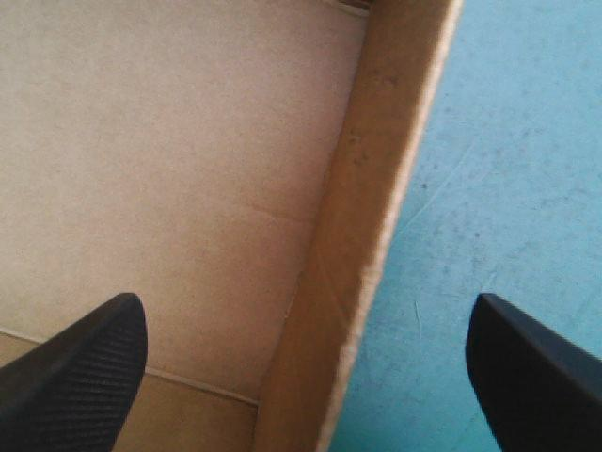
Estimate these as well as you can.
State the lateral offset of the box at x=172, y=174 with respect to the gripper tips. Left: 5.7 cm
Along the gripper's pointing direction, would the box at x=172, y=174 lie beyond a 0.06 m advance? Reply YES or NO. YES
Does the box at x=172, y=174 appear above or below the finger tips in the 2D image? Above
